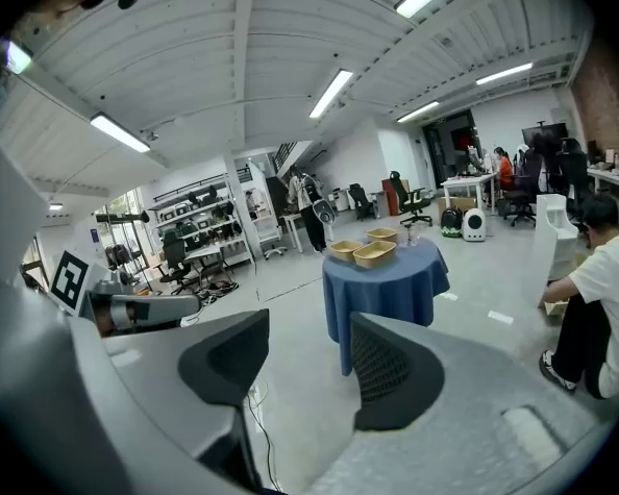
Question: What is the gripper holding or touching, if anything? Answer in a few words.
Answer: Nothing, its jaws are empty.

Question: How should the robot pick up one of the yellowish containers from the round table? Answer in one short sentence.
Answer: Grip it gently by its rim and keep it level as you lift.

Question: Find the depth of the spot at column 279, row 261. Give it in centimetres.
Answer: 296

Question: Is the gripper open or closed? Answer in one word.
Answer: Open

